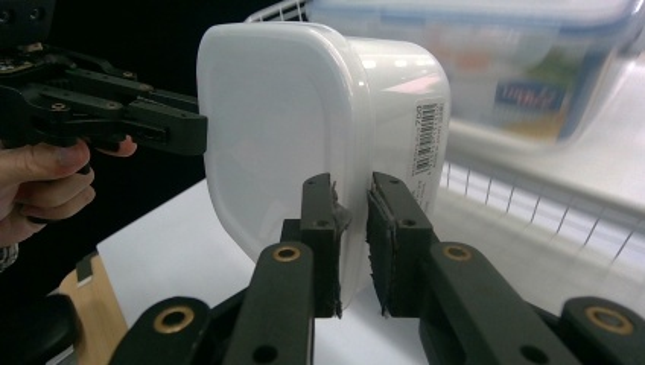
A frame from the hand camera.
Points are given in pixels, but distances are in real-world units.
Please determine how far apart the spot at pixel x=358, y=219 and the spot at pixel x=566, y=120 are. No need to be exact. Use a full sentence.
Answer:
Taking depth into account, the spot at pixel x=358, y=219 and the spot at pixel x=566, y=120 are 13 centimetres apart.
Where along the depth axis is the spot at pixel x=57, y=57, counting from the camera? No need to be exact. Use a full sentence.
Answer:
From where the picture was taken, the spot at pixel x=57, y=57 is about 19 centimetres away.
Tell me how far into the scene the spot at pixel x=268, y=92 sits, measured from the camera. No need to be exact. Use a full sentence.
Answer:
The camera sees the spot at pixel x=268, y=92 at a depth of 15 centimetres.
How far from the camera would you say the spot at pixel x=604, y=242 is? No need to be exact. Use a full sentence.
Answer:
Looking through the camera, the spot at pixel x=604, y=242 is about 34 centimetres away.
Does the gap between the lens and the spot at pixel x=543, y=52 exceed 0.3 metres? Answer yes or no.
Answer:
No
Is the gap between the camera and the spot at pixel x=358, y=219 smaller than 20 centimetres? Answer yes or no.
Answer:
Yes
